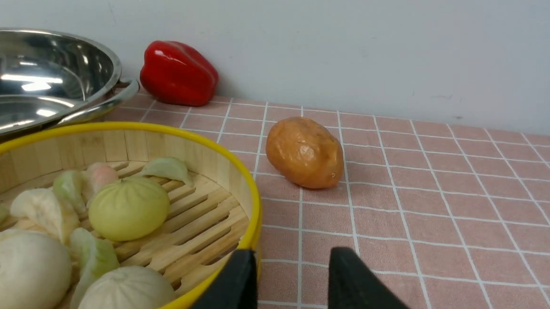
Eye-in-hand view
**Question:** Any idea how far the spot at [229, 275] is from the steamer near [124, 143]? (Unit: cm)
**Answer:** 33.7 cm

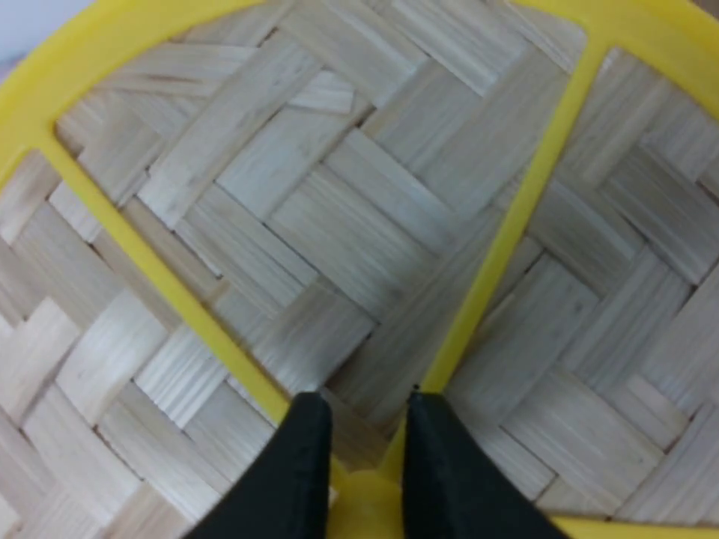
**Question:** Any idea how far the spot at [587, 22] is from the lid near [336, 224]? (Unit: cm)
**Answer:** 6.6 cm

